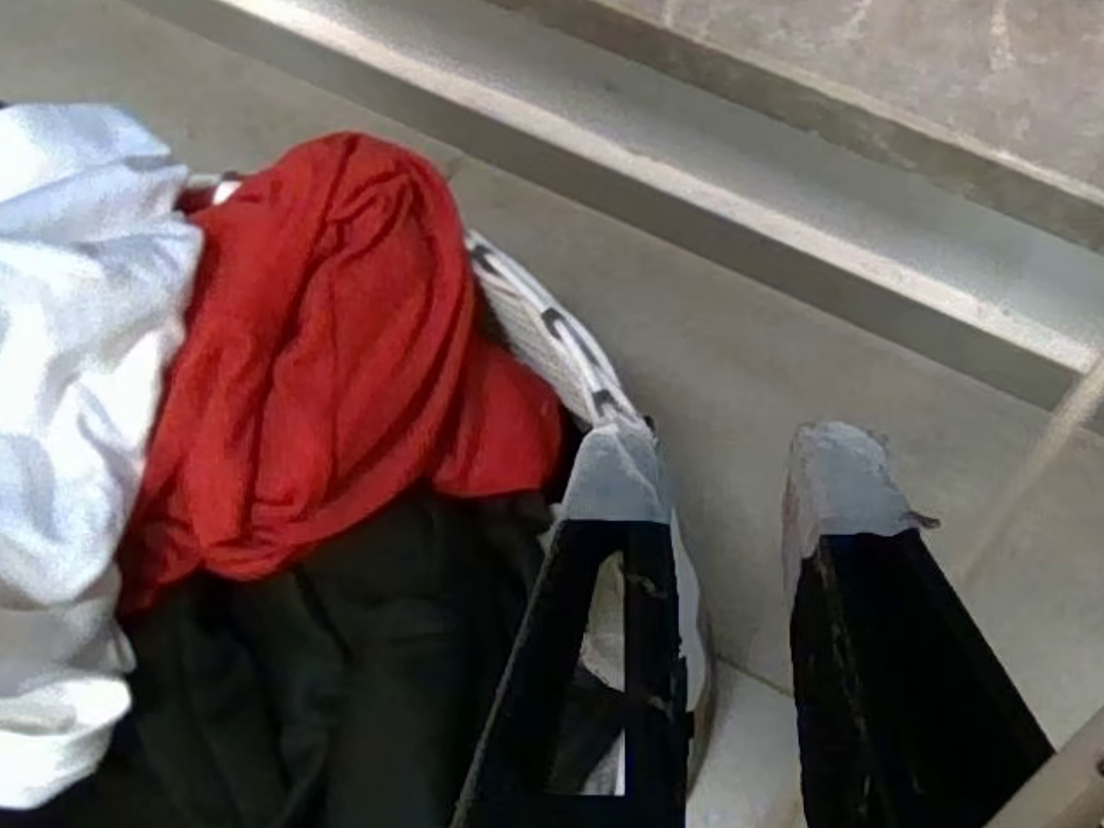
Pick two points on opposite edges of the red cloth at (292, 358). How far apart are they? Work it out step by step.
Real span ≈ 12.6 cm
Opposite edges: (238, 190), (347, 527)
Span in the image = √((347 − 238)² + (527 − 190)²) = 354 px
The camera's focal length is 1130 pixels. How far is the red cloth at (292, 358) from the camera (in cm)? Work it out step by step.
Distance from the camera = focal length × real span / span in the image = 1130 × 12.6 / 354 = 40.2 cm
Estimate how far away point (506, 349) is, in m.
0.458
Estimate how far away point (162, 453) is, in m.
0.383
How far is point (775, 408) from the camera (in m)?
0.745
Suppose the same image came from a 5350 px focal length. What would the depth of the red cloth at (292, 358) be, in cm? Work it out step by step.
Distance from the camera = focal length × real span / span in the image = 5350 × 12.6 / 354 = 190.4 cm
